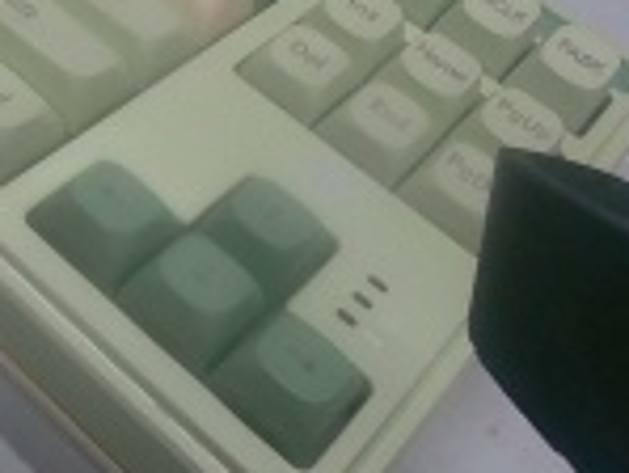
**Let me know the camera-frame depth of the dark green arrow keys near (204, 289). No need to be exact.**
137 millimetres

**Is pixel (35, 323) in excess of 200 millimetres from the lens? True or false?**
false

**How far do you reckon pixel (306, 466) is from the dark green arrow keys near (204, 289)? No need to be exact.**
29 millimetres

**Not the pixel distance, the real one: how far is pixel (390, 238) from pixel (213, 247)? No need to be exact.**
37 millimetres

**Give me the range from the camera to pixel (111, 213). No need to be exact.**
139 millimetres

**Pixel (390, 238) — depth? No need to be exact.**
168 millimetres

